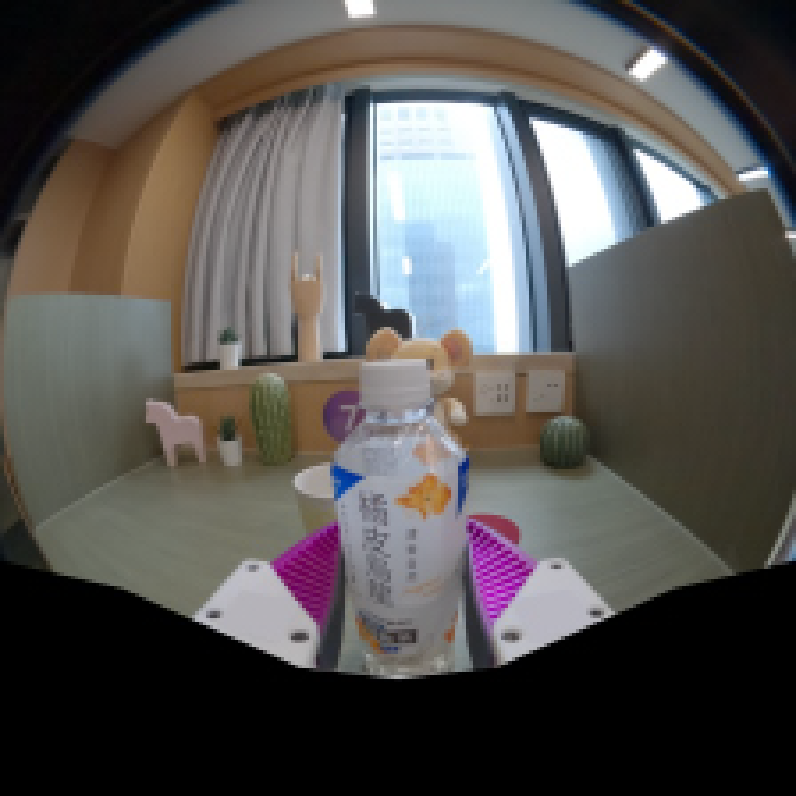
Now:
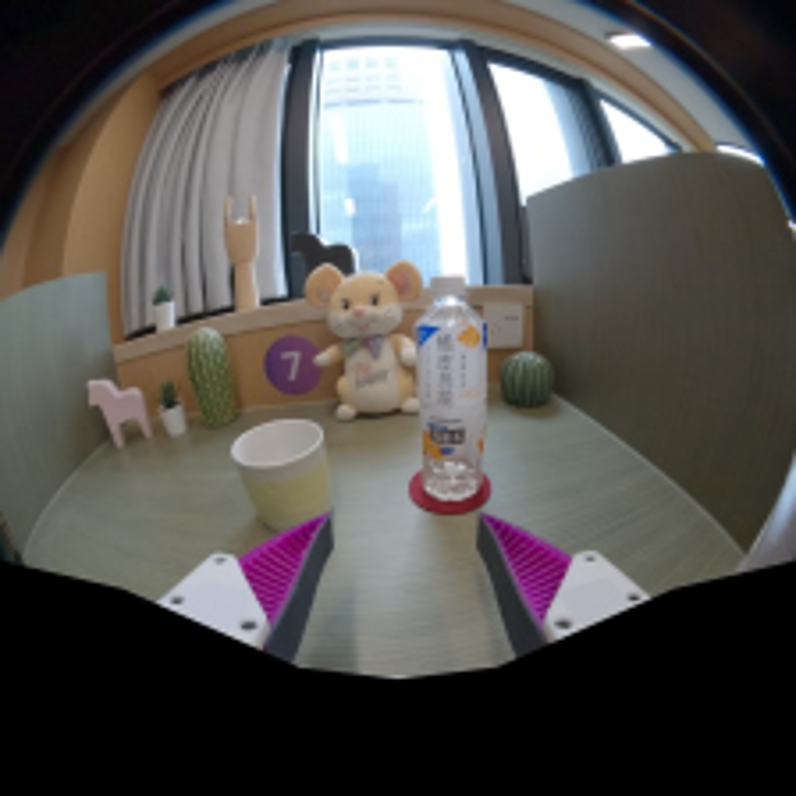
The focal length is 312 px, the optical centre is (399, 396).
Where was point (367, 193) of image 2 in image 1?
[424, 252]
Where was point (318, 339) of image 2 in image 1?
hidden
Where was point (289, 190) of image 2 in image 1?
[351, 248]
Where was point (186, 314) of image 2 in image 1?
[249, 357]
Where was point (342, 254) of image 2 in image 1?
[401, 318]
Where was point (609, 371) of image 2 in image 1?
[637, 432]
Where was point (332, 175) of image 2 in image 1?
[389, 232]
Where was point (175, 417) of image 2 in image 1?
[232, 449]
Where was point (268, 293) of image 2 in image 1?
[329, 347]
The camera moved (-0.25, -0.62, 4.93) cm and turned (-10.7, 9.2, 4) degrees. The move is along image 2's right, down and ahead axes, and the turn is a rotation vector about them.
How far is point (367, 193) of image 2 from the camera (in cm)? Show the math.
Match in image 1: (424, 252)
Lens distortion: too large to triangulate
Depth ~ 100.7 cm
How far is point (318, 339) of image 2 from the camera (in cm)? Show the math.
Match in image 1: hidden, so can't triangulate
Depth ~ 56.8 cm
